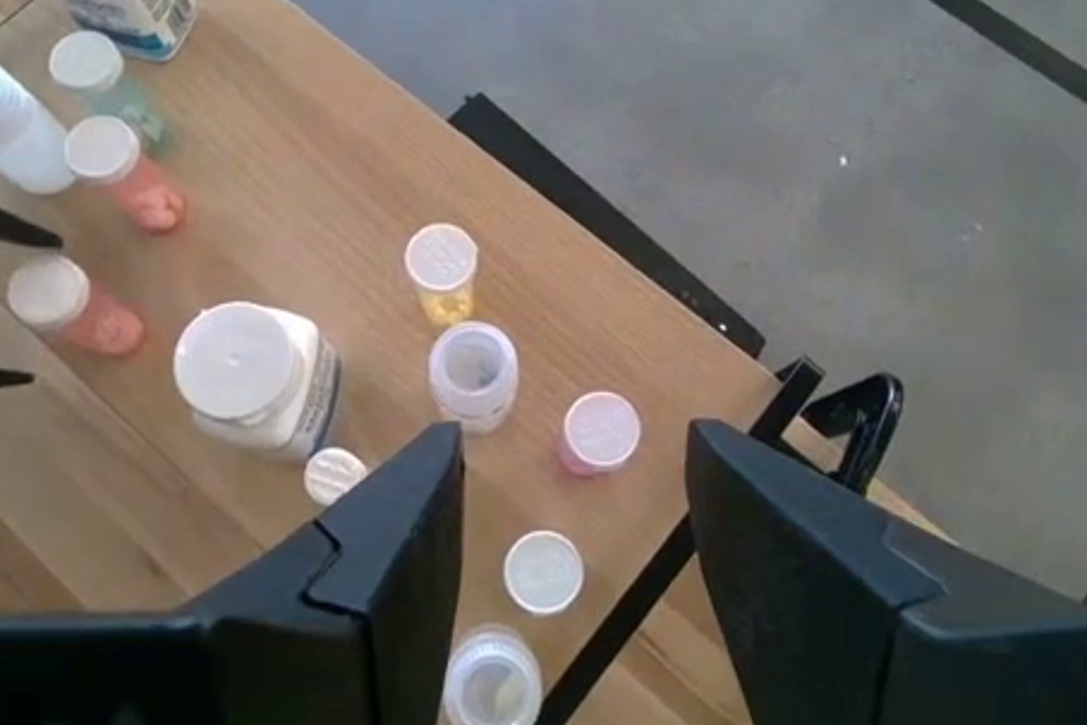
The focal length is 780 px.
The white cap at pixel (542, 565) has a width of 1.1 inches.
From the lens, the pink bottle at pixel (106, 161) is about 11.7 inches away.
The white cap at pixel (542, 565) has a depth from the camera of 10.7 inches.
